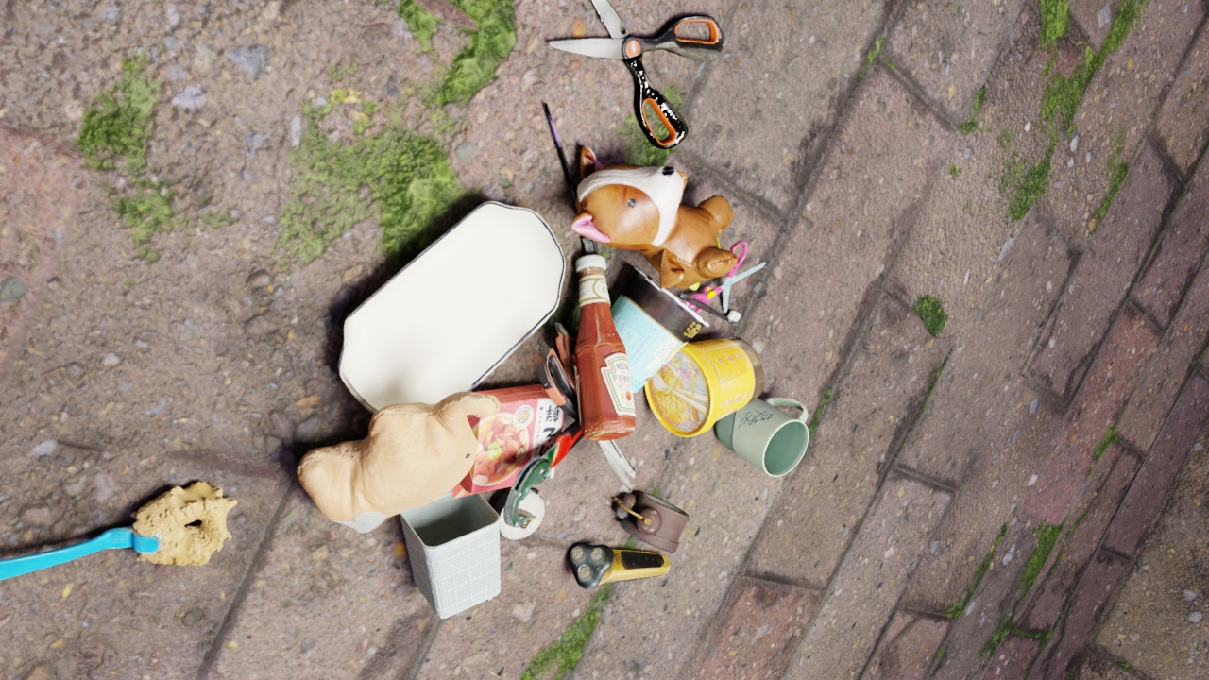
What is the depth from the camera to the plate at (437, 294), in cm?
90.1
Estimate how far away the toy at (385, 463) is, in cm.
87.2
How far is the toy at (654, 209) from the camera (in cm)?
94.3
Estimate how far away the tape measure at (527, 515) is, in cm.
104.0
